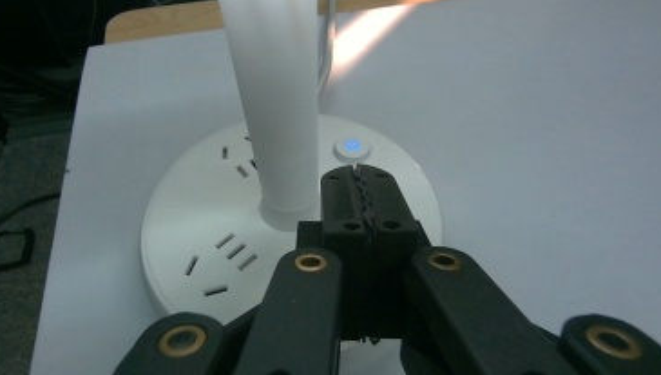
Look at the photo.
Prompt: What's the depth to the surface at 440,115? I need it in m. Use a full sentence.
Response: From the viewpoint of this photo, the surface at 440,115 is 0.237 meters away.

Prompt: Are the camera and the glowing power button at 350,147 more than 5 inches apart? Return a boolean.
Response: true

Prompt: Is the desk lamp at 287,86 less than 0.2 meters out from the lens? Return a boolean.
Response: true

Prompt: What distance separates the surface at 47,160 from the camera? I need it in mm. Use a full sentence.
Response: From where the picture was taken, the surface at 47,160 is about 1103 millimeters away.

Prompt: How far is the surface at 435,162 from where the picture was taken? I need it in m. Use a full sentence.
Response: From the viewpoint of this photo, the surface at 435,162 is 0.213 meters away.

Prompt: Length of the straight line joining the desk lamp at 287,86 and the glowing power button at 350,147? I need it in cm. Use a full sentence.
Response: The direct distance between the desk lamp at 287,86 and the glowing power button at 350,147 works out to 7.6 centimeters.

